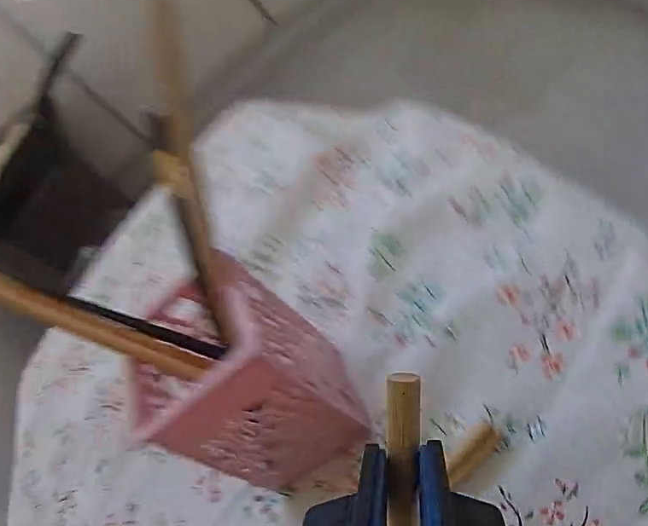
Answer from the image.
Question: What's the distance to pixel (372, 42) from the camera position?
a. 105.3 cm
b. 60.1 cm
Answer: a

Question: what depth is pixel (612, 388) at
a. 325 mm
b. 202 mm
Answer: b

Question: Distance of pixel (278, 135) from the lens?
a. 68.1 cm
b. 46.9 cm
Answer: b

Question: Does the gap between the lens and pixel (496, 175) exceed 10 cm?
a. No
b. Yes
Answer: b

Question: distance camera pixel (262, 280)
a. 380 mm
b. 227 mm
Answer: a

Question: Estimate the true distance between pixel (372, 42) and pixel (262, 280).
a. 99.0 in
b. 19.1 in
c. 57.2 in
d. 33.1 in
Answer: d

